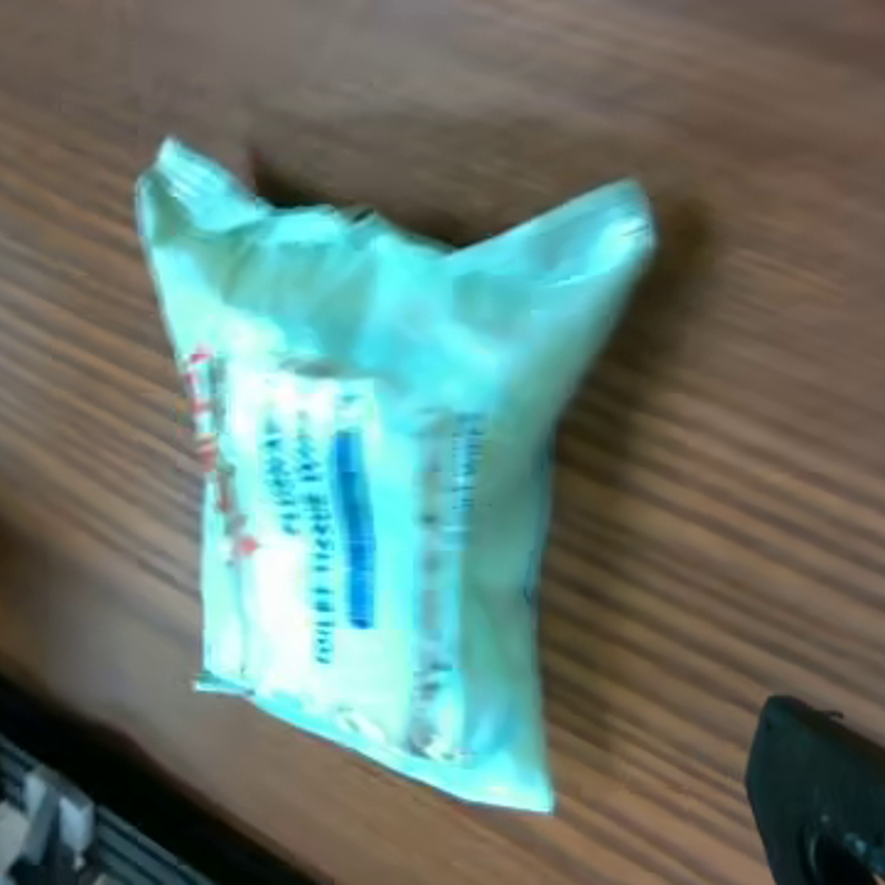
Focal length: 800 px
- Could you work out how far sideways the hand needs to shift to line up with the teal packet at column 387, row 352?
- right by 0.1 inches
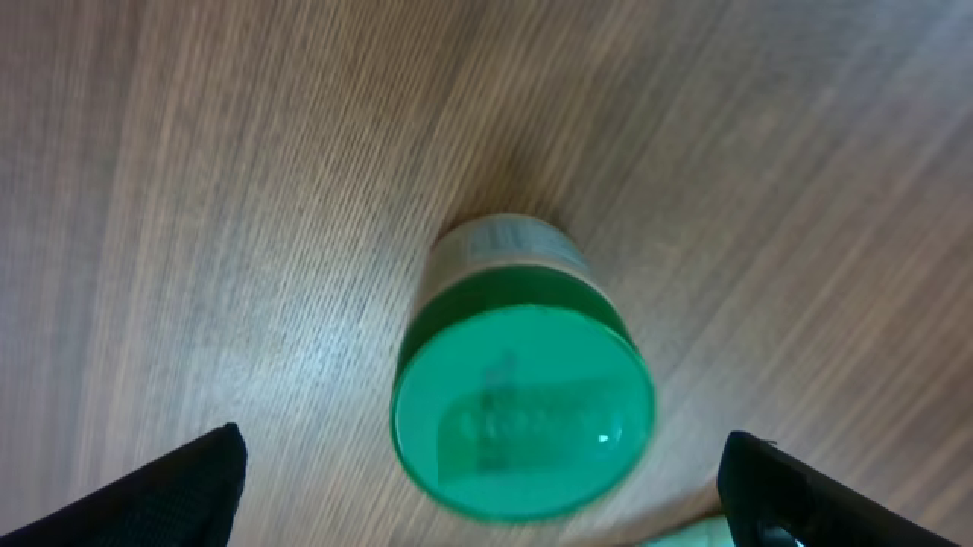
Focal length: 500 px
- Could you work out how far sideways the hand needs to shift to line up with the round container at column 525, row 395?
- right by 0.4 inches
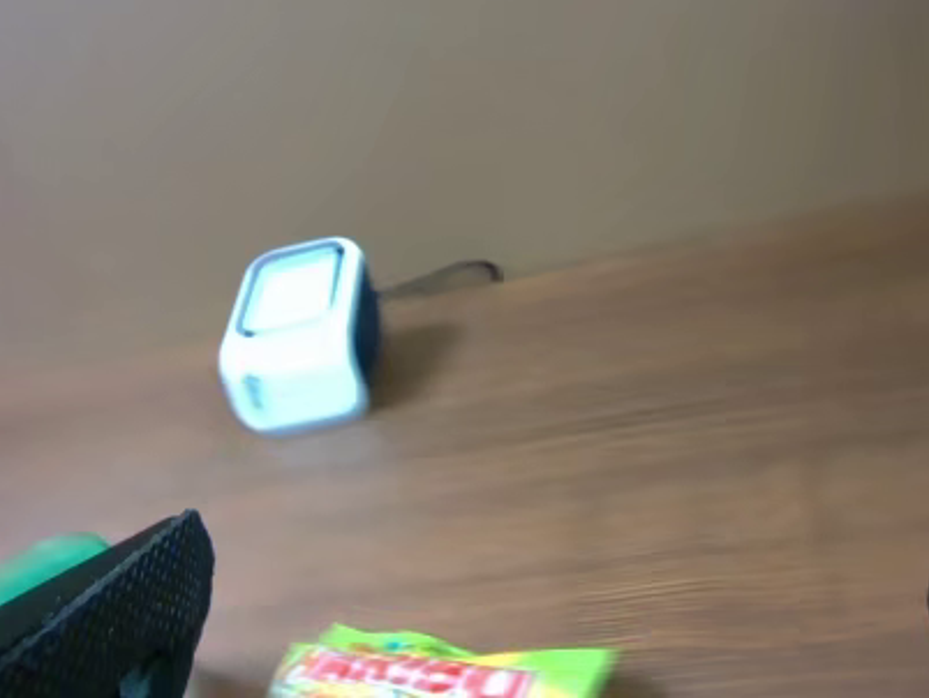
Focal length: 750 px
- Could you work out how far sideways the hand needs to shift to line up with the packet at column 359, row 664?
- left by 3.1 inches
